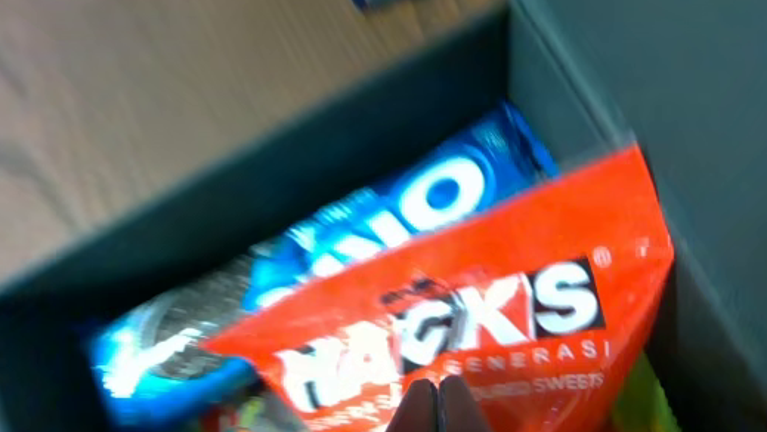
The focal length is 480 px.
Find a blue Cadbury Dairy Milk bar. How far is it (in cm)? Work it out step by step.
Pixel: (163, 379)
Opposite edges: (107, 399), (529, 132)
Span in pixels = sqrt((529 - 107)^2 + (399 - 132)^2) = 499 px
Physical span: about 16.3 cm
Depth = focal length * physical span / span in pixels = 480 * 16.3 / 499 = 15.7 cm
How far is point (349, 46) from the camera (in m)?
0.219
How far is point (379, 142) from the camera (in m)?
0.161
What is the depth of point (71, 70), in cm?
24.5
